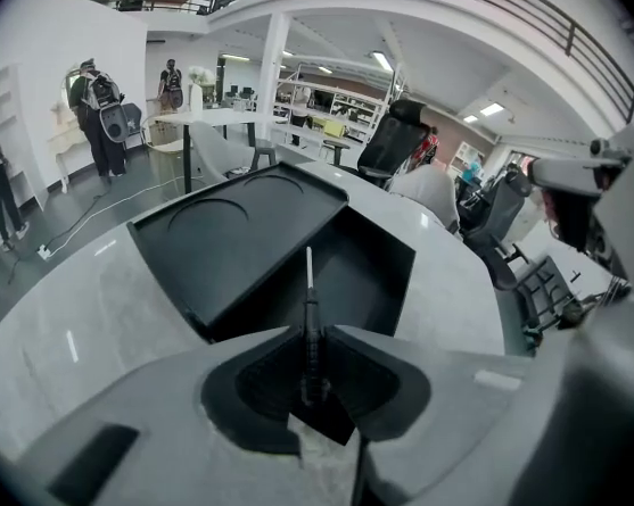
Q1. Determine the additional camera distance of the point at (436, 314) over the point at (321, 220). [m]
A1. 0.032 m

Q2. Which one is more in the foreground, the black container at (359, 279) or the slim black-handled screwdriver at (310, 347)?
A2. the slim black-handled screwdriver

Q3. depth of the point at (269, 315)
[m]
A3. 0.182 m

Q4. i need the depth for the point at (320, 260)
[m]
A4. 0.258 m

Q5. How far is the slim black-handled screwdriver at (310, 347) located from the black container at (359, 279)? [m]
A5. 0.166 m

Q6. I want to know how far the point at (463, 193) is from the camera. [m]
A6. 1.637 m

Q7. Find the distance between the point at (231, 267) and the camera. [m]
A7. 0.134 m

